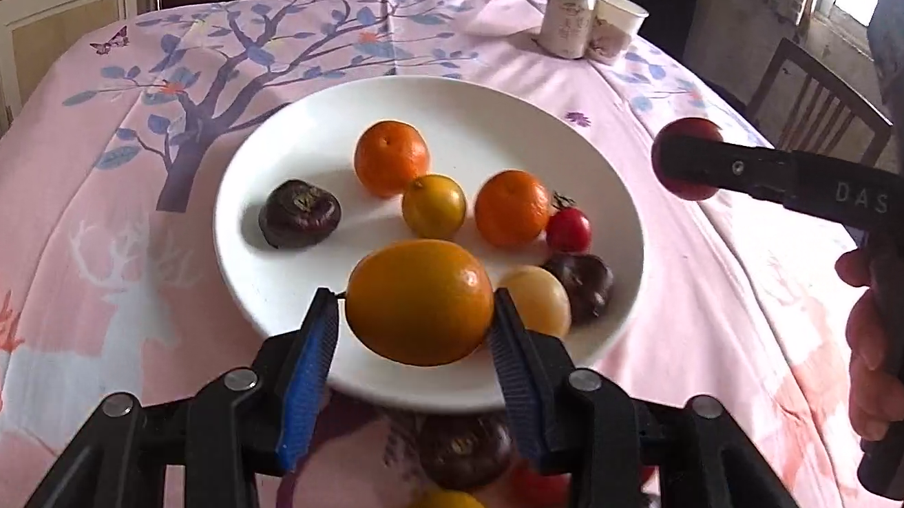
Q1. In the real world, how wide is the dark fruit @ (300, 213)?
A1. 4.2 cm

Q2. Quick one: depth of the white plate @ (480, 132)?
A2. 32.6 cm

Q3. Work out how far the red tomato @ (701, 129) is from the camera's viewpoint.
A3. 15.2 cm

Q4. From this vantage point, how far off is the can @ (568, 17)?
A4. 46.4 cm

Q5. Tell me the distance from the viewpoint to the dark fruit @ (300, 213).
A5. 23.1 cm

